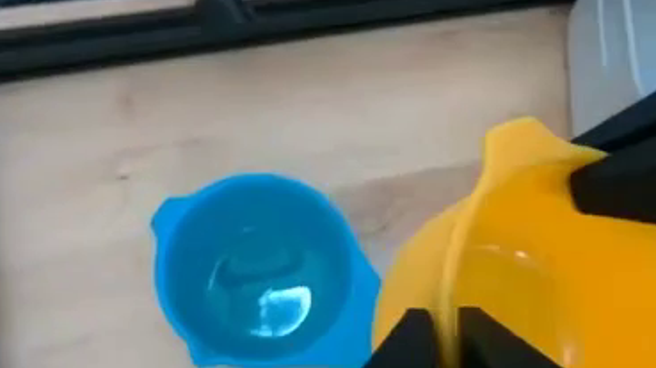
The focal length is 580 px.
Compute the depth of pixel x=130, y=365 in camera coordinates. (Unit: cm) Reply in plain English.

From the viewpoint of this photo, pixel x=130, y=365 is 29.3 cm away.

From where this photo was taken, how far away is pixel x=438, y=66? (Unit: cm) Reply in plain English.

Along the camera's viewing axis, pixel x=438, y=66 is 37.8 cm out.

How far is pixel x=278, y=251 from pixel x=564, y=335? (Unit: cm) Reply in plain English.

From pixel x=278, y=251 to pixel x=564, y=335 it is 18.2 cm.

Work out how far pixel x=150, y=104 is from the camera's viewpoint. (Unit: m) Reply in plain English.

In this image, the depth of pixel x=150, y=104 is roughly 0.350 m.

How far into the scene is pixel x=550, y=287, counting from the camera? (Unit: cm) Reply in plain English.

The estimated depth of pixel x=550, y=287 from the camera is 15.0 cm.

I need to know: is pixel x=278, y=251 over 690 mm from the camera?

no

